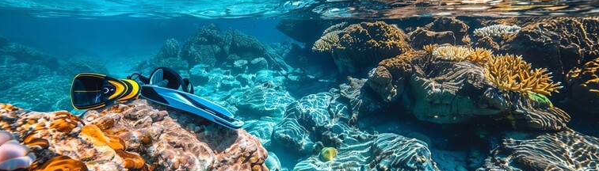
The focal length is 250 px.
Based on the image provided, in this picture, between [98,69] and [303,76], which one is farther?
[98,69]

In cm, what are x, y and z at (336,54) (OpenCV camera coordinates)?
(158, -136, 1091)

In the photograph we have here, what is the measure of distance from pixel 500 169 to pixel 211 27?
1956cm

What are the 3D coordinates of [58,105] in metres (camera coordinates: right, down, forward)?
(-14.14, 1.18, 14.20)

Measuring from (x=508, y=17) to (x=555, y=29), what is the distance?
25.0ft

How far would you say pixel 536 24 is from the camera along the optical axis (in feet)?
28.5

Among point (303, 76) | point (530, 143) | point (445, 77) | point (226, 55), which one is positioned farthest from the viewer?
point (226, 55)

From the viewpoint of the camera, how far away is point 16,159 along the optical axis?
138 cm

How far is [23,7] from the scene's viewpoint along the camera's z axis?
73.0 ft

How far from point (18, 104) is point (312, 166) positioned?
58.2 feet

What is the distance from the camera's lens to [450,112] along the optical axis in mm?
6066

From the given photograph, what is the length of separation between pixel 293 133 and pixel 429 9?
10272mm

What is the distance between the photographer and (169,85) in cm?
349

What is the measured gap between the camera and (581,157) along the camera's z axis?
16.7 ft

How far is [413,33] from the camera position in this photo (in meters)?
10.4

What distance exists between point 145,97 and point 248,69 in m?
13.8

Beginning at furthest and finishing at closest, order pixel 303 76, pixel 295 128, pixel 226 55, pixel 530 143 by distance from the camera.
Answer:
pixel 226 55 > pixel 303 76 > pixel 295 128 > pixel 530 143

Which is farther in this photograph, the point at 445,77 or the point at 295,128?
the point at 295,128

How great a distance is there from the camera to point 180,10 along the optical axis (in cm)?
2329

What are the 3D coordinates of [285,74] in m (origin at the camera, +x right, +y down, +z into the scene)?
(-0.89, -0.66, 15.44)

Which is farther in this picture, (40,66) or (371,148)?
(40,66)

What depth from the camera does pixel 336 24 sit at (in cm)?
1583

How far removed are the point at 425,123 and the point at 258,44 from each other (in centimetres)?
1331
